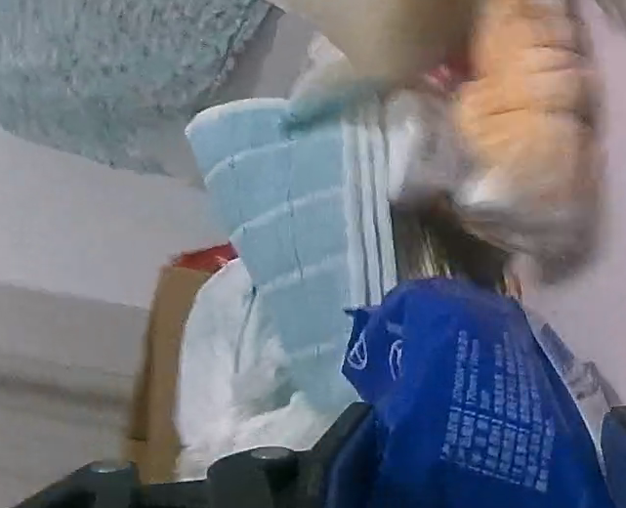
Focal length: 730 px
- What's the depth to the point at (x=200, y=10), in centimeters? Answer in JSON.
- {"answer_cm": 183.3}
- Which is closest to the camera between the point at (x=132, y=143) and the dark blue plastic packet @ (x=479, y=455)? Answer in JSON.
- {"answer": "dark blue plastic packet @ (x=479, y=455)"}
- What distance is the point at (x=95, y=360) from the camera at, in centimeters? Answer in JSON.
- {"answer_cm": 182.3}
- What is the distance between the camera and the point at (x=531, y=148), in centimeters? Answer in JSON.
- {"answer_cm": 23.6}
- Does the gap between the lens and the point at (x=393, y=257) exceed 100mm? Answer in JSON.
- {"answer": true}
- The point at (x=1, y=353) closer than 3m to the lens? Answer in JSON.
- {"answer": true}
